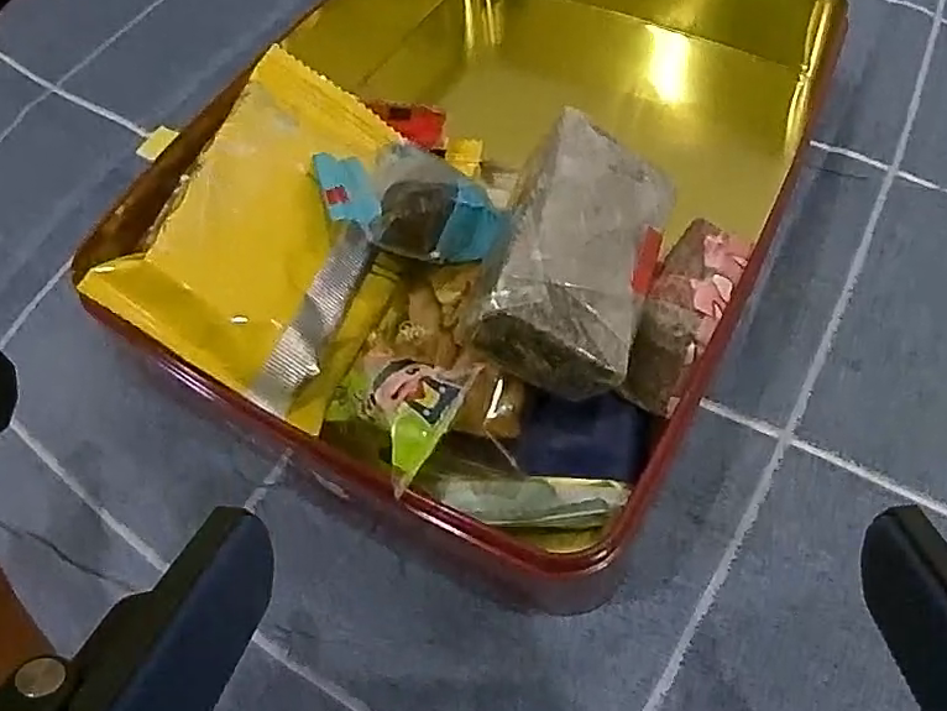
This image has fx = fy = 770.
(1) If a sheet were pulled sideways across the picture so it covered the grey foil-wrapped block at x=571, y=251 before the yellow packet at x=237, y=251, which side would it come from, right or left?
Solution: Right
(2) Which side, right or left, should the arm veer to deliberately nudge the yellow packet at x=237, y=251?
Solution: Left
